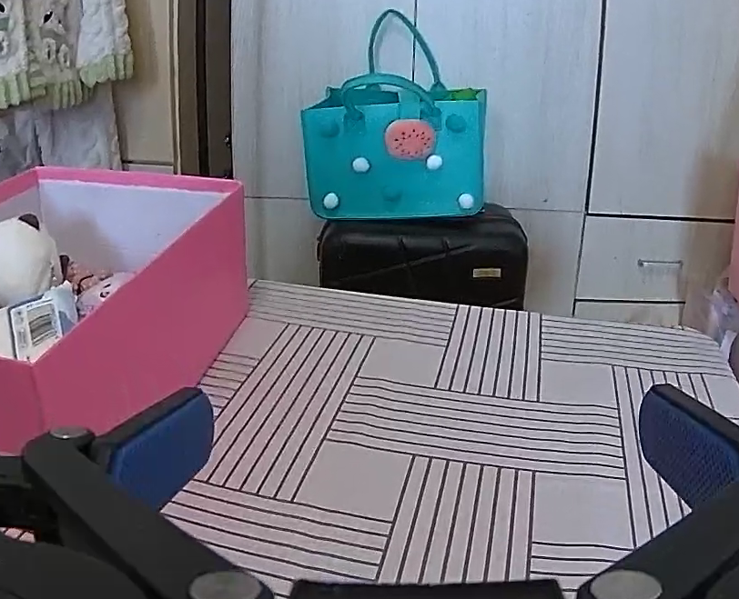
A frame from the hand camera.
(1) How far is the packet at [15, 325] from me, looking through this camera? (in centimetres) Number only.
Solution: 40.1
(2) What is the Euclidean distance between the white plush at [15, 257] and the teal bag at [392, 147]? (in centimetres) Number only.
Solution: 73.0
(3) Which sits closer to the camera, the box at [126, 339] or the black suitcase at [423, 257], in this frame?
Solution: box
